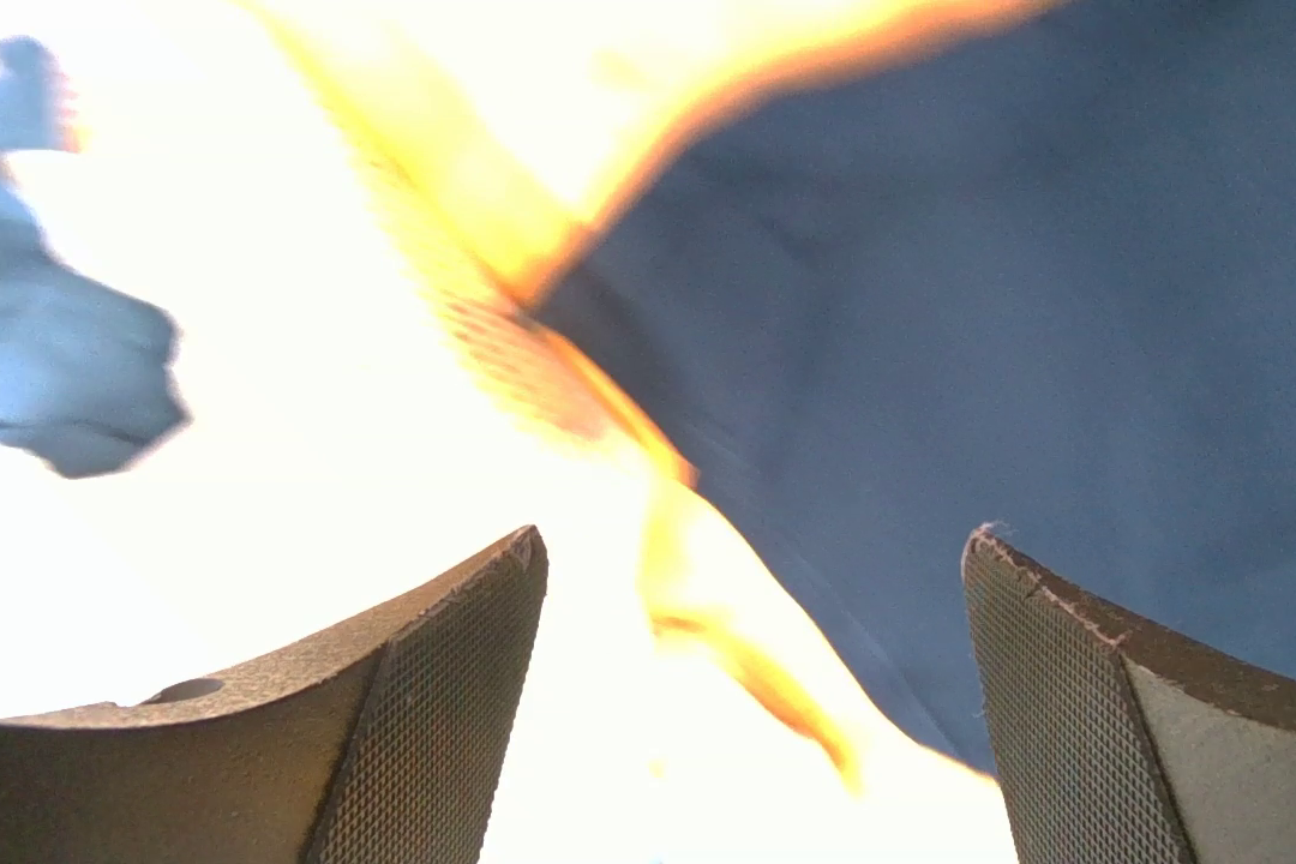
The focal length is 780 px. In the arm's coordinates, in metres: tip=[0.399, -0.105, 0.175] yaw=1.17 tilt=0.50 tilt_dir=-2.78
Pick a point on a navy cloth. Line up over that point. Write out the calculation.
Navy cloth: pixel (1067, 286)
Going straight down, the gripper lands at: (918, 282)
Gap right in the image ≈ 0.051 m
Gap up in the image ≈ 0.005 m
Image right, in the arm's axes = (cos(yaw), sin(yaw)) = (cos(1.17), sin(1.17)) = (0.390, 0.921)
Image up, in the arm's axes = (-sin(yaw), cos(yaw)) = (-0.921, 0.390)
Move = gap right × image right + gap up × image up = 0.051 × (0.390, 0.921) + 0.005 × (-0.921, 0.390) = (0.015, 0.049) m
Goal = tip + move = (0.399, -0.105) + (0.015, 0.049) = (0.414, -0.056) m
Length of the move = √(0.015² + 0.049²) = 0.051 m
Already lined up (within 0.02 m)? 0.051 ≥ 0.02, so no
